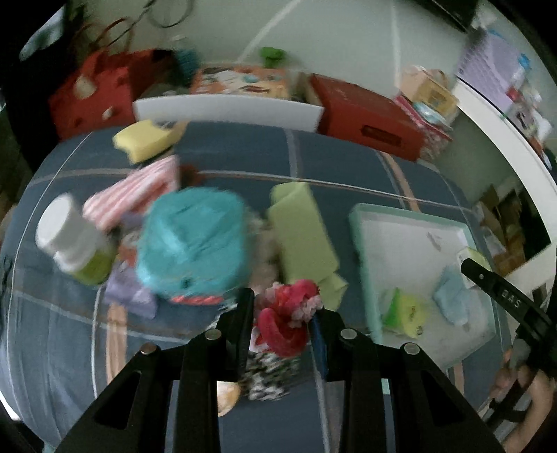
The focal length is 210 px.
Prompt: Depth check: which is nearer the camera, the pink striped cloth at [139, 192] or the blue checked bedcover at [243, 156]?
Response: Going with the pink striped cloth.

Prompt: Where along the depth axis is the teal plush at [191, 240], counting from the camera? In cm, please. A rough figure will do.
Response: About 14 centimetres from the camera.

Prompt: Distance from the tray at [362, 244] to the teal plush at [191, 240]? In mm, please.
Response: Around 186 millimetres.

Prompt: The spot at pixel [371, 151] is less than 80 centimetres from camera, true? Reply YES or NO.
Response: YES

